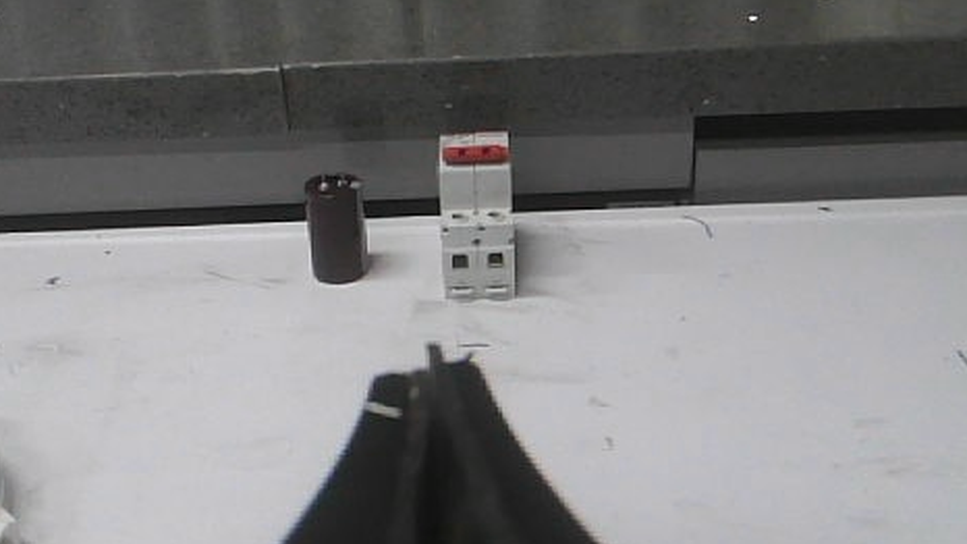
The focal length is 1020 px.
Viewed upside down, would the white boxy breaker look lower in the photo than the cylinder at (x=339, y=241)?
Yes

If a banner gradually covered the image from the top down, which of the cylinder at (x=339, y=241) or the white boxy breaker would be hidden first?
The white boxy breaker

